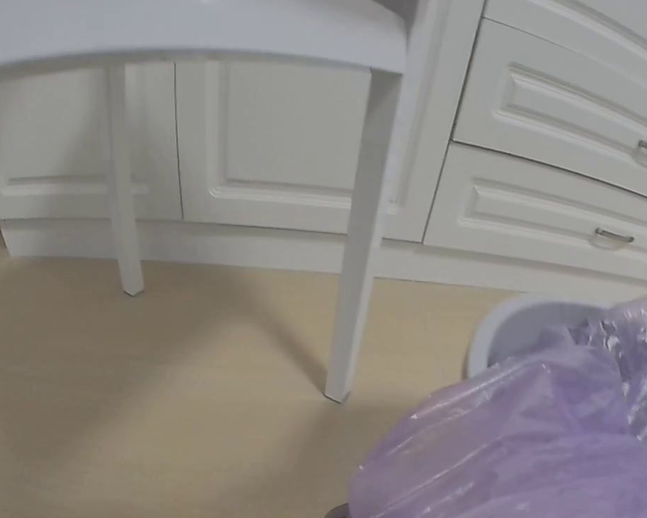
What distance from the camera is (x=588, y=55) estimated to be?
44.0cm

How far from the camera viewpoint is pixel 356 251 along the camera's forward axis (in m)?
0.316

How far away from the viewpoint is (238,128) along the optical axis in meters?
0.520

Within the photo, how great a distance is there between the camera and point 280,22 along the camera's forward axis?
12.4cm

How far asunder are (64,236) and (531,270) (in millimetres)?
887

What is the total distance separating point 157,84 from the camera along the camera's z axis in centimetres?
48.1

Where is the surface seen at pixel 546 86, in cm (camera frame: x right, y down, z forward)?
(32.2, -27.2, 47.2)

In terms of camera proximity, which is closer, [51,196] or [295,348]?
[295,348]

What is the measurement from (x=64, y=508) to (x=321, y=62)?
419 mm

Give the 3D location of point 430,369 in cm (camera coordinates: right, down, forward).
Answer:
(14.7, 15.0, 47.4)

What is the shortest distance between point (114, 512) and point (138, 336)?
9.82 inches

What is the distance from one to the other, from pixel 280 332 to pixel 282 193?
216 mm

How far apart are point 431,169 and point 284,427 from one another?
0.426m

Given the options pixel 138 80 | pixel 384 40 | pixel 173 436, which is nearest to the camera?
pixel 384 40

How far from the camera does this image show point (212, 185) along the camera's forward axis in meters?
0.563

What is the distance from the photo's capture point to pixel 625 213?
571 mm

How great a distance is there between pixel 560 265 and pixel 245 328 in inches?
24.01

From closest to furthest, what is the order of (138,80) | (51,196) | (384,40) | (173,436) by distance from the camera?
1. (384,40)
2. (173,436)
3. (138,80)
4. (51,196)

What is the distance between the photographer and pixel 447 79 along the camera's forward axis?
0.482 metres

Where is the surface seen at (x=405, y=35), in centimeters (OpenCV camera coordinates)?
(5.2, -15.4, 23.0)

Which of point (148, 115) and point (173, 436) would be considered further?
point (148, 115)

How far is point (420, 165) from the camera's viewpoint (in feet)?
1.804

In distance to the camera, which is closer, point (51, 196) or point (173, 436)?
point (173, 436)
